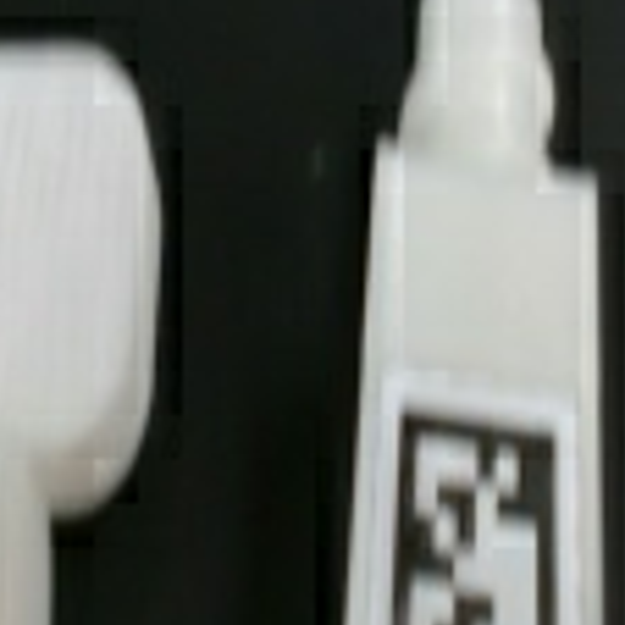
Camera-wise, point (594, 141) or the tagged white chair leg seen at (461, 539), which is closer?
Answer: The tagged white chair leg seen at (461, 539) is nearer the lens.
I want to know how far point (406, 577) is from the camera. No need to be exact.
Answer: I'd estimate 10cm.
Estimate how far from the lens point (146, 152) is. No need to be exact.
Answer: Maybe 13cm.
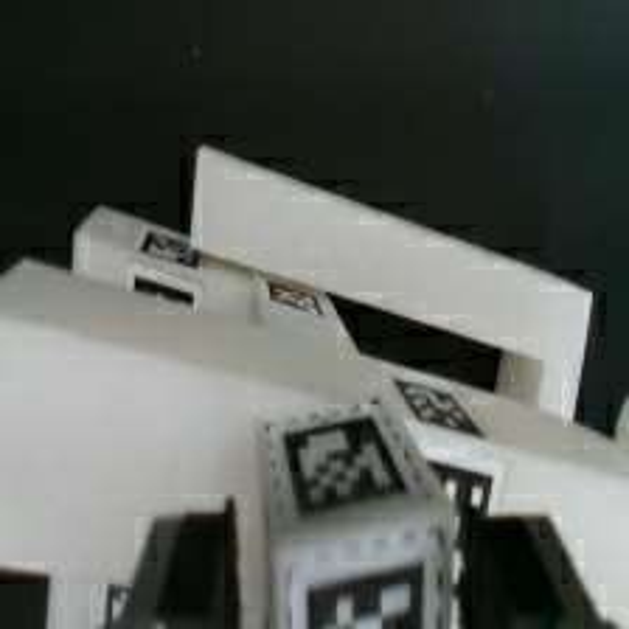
Camera-wise, the chair seen at (366, 254) or point (411, 138), which is closer?
Answer: The chair seen at (366, 254) is nearer the lens.
I want to know how far point (245, 153) is from the camera. No need to be exact.
Answer: I'd estimate 19cm.
Estimate how far from the lens point (37, 197) is. No need to be exact.
Answer: Maybe 18cm.
